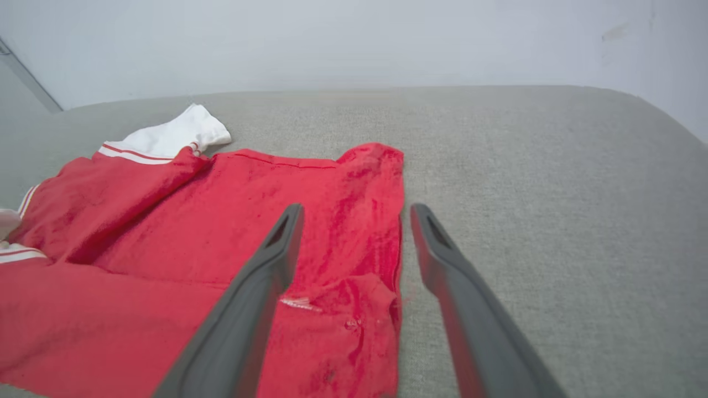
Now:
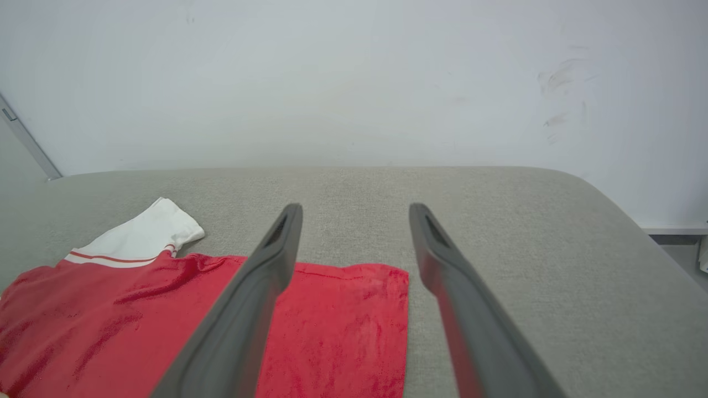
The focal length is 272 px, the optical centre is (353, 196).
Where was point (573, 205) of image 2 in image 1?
[638, 125]
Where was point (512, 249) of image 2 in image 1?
[565, 168]
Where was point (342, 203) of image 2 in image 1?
[356, 121]
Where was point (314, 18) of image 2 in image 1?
out of view
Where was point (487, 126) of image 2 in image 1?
[530, 41]
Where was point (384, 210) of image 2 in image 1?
[406, 127]
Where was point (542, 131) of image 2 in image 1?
[597, 47]
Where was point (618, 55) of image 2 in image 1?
out of view
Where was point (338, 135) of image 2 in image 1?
[352, 55]
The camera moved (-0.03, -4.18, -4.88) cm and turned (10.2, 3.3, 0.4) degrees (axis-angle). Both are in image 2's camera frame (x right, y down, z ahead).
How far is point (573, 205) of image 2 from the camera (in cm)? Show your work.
Match in image 1: (638, 125)
Lens distortion: too large to triangulate
Depth ~ 37.0 cm
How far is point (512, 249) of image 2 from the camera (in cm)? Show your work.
Match in image 1: (565, 168)
Lens distortion: small
With the camera's turn undone = (565, 168) rotated by (-10.2, -3.3, -0.4) degrees = (540, 215)
Parallax in y = 215 - 249 = -34 px
Pixels from centre = 215 - 196 = 19 px
Depth = (focal length * move down - pixels from centre * move ahead) / parallax = (272 * (-4.18) - 19 * (-4.88)) / (-34) = (-1136.96 - (-92.72)) / (-34) = -1044.24 / (-34) = 30.7 cm
